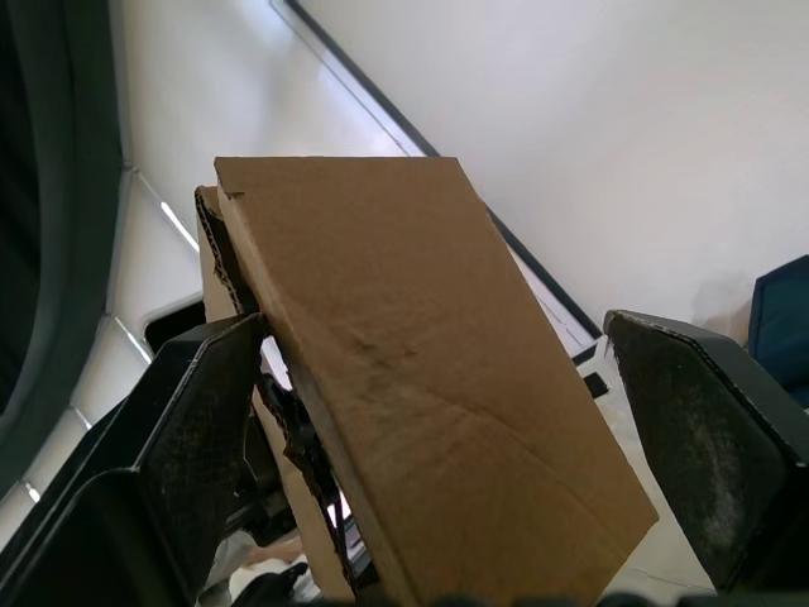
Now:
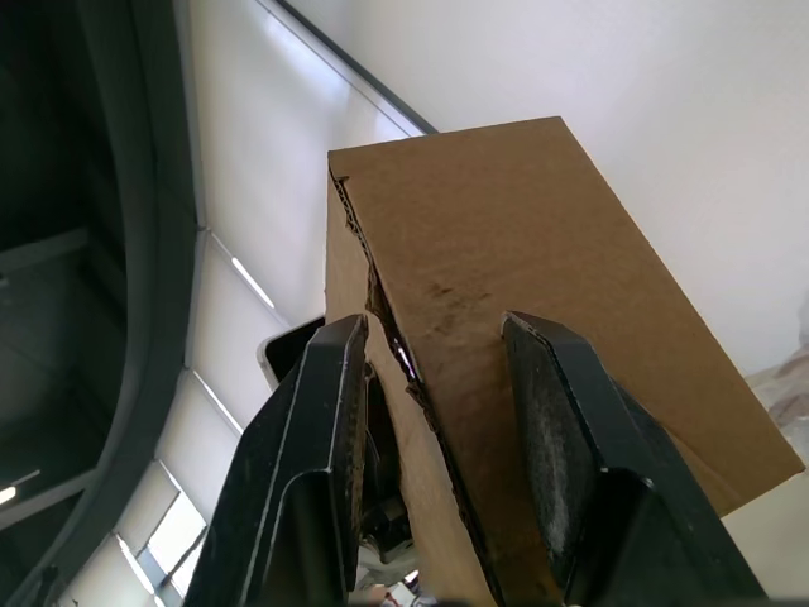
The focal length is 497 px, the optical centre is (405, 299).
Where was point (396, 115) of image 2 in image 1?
[340, 70]
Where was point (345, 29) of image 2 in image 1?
out of view
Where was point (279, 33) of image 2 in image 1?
out of view
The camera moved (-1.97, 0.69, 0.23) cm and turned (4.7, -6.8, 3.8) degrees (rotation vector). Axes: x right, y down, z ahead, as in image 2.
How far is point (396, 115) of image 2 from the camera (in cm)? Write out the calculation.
Match in image 1: (340, 70)
Lens distortion: small
Corrected for the turn = (340, 70) rotated by (-4.7, 6.8, -3.8) degrees = (387, 122)
Disparity in x = 387 − 396 = -9 px, too small to triangulate
Depth by eye ≈ 93.5 cm
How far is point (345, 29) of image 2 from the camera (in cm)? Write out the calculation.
Match in image 1: out of view, so can't triangulate
Depth by eye ≈ 93.4 cm
